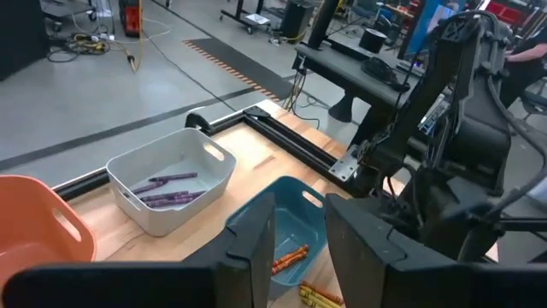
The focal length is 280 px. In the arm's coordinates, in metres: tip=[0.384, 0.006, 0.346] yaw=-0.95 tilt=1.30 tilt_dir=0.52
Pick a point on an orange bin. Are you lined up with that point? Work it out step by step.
Orange bin: pixel (46, 236)
Spot straight below the gripper: below the picture
Offset right in the picture ≈ -0.233 m
Offset up in the picture ≈ 0.162 m
Picture right, in the arm's axes = (cos(yaw), sin(yaw)) = (cos(-0.95), sin(-0.95)) = (0.582, -0.813)
Picture up, in the arm's axes = (-sin(yaw), cos(yaw)) = (0.813, 0.582)
Move = offset right × picture right + offset up × picture up = -0.233 × (0.582, -0.813) + 0.162 × (0.813, 0.582) = (-0.004, 0.284) m
New position = tip + move = (0.384, 0.006) + (-0.004, 0.284) = (0.380, 0.290) m
Length of the move = √((-0.004)² + 0.284²) = 0.284 m
Lined up (within 0.02 m)? 0.284 ≥ 0.02, so no
